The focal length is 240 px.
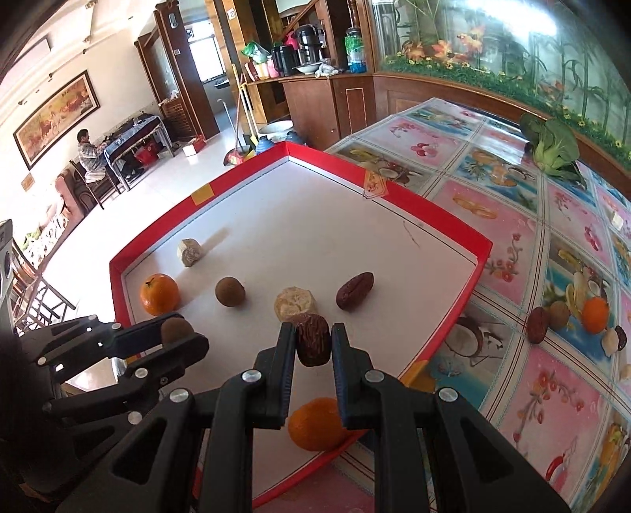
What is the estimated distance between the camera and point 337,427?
0.097 m

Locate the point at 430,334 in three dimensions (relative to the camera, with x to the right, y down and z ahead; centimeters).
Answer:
(7.7, 4.5, 14.2)

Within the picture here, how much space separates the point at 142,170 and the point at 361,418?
4073 mm

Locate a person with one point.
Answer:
[89, 154]

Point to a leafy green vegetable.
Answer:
[551,146]

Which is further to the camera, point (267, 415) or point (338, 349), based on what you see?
point (338, 349)

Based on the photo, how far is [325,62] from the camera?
3.534 feet

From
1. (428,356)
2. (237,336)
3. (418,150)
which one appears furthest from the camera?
(418,150)

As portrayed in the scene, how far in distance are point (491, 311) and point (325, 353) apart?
0.133 metres

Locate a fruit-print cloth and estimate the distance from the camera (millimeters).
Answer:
[512,253], 170 millimeters

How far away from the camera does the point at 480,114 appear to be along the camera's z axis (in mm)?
398

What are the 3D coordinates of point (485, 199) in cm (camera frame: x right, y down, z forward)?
(19.7, -7.7, 21.8)

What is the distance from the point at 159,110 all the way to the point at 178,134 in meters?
0.917

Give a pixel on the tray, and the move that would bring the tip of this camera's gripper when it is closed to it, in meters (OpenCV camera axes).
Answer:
(394, 186), offset (0.071, -0.108, 0.069)

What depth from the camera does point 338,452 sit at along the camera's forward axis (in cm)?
9.0

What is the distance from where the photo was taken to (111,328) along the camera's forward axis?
109 millimetres

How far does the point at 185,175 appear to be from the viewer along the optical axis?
221.8 centimetres

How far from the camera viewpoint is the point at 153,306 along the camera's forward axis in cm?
15.7

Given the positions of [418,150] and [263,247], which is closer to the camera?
[263,247]

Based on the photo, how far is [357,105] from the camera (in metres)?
1.183

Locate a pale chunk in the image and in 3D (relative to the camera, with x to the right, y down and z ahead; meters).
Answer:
(295, 303), at (-0.011, 0.023, 0.151)

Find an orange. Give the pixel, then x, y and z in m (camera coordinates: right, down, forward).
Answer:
(316,424), at (0.002, 0.074, 0.096)

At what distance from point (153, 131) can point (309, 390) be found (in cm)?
372.4
